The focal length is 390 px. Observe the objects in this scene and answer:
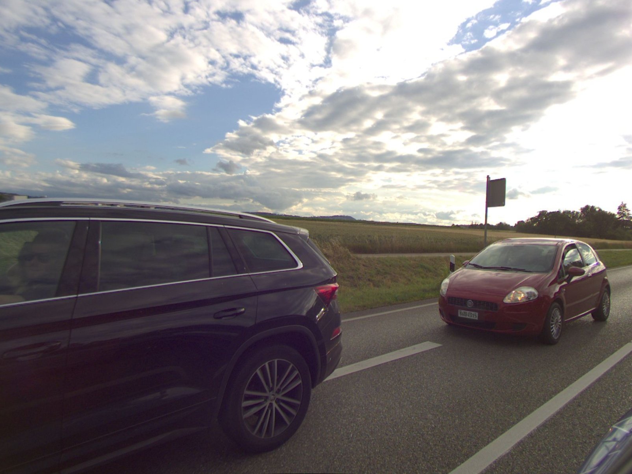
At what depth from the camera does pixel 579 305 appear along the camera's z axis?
6.14 m

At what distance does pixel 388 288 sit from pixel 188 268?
369 inches

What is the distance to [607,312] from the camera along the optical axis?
7.01m

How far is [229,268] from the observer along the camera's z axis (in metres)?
2.67

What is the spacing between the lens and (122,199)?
2335 millimetres

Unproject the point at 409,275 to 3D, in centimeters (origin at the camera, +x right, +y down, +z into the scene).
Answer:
(345, 137, 1462)

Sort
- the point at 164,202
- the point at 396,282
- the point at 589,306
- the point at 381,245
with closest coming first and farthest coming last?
the point at 164,202
the point at 589,306
the point at 396,282
the point at 381,245

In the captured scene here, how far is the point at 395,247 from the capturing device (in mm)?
22042

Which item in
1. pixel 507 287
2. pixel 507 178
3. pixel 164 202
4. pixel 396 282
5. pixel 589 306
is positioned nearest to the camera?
pixel 164 202

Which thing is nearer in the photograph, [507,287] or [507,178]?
[507,287]

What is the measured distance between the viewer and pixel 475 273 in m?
6.16

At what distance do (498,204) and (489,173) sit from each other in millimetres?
1189

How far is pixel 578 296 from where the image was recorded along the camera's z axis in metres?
6.15

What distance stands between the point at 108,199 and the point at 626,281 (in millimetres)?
16074

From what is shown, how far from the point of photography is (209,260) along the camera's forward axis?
8.41ft

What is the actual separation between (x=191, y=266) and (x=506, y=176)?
14334 millimetres

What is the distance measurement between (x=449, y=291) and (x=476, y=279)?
43 cm

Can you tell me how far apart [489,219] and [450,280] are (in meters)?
9.95

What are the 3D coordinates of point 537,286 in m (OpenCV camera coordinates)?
(3.01, 0.65, 5.39)

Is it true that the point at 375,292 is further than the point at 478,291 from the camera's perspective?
Yes

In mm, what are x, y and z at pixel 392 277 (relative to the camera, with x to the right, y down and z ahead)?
(2732, 1370, 14061)

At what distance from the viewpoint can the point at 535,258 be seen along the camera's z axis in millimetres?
7715

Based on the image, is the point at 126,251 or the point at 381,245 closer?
the point at 126,251
